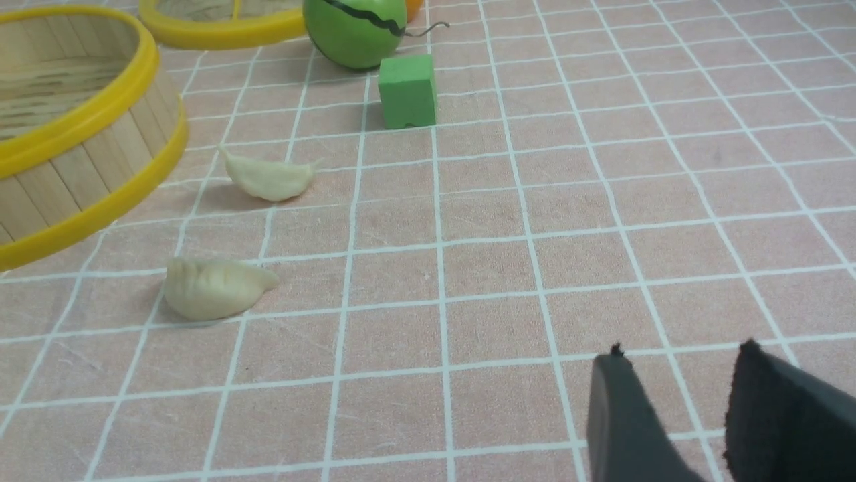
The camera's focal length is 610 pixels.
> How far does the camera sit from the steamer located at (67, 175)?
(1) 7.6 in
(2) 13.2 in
(2) 13.2 in
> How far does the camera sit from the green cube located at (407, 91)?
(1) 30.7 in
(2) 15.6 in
(2) 15.6 in
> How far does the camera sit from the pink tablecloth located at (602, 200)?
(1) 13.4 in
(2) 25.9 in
(1) 13.4 in
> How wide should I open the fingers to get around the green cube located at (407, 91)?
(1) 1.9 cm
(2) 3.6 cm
(2) 3.6 cm
